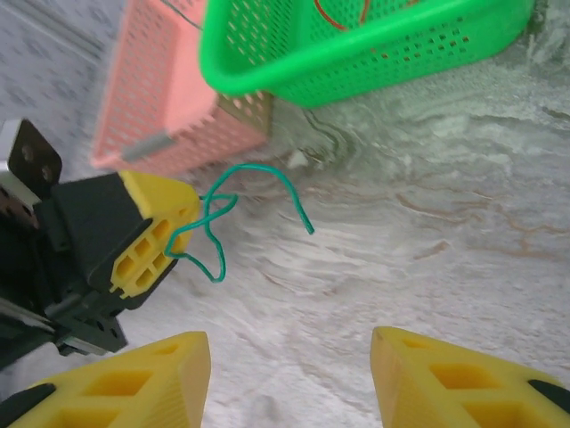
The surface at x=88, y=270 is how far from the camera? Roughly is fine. 15 cm.
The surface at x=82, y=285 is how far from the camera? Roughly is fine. 15 cm.
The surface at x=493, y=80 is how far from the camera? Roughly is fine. 24 cm.
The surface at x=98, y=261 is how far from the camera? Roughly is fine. 15 cm.
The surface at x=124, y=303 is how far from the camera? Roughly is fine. 17 cm.
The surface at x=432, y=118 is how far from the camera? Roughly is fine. 26 cm.
